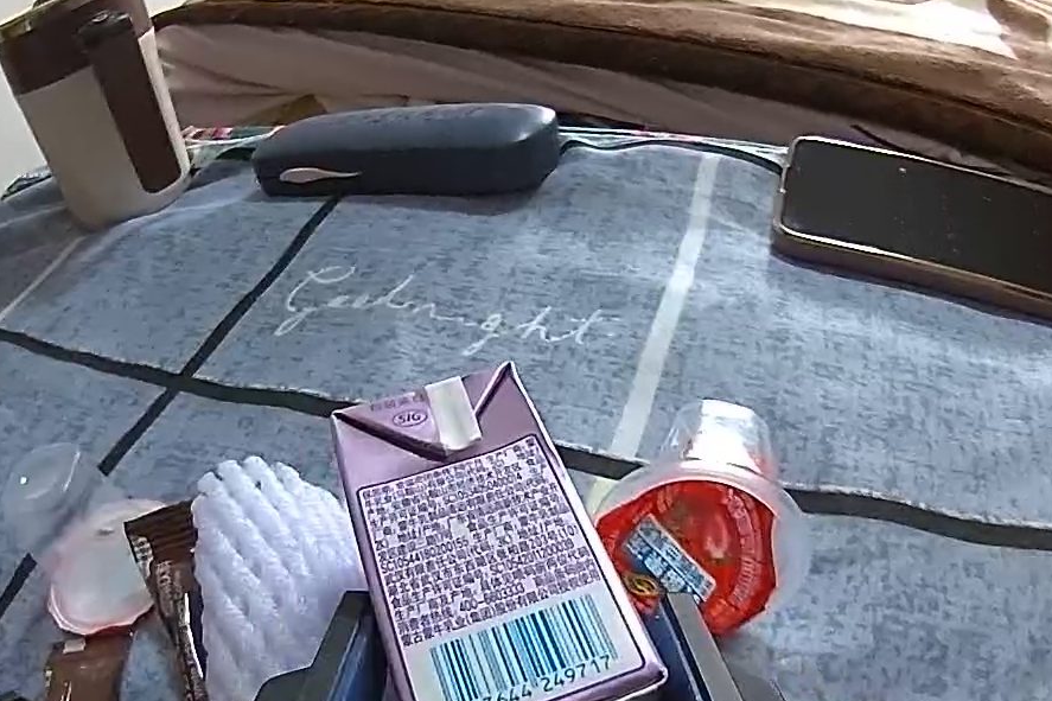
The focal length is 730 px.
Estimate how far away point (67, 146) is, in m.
0.303
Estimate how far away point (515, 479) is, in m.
0.122
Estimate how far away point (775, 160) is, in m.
0.269
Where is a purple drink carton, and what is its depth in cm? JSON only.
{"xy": [523, 666], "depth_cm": 9.8}
